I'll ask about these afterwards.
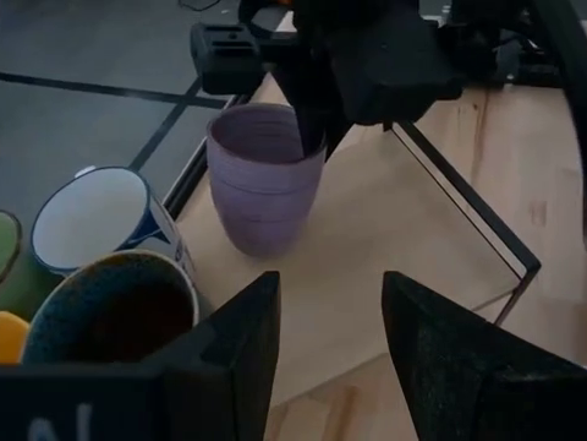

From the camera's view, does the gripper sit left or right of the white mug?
Right.
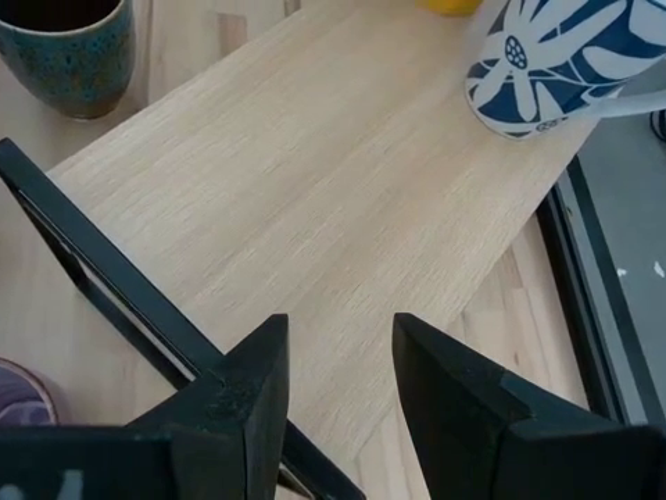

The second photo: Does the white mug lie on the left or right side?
Right.
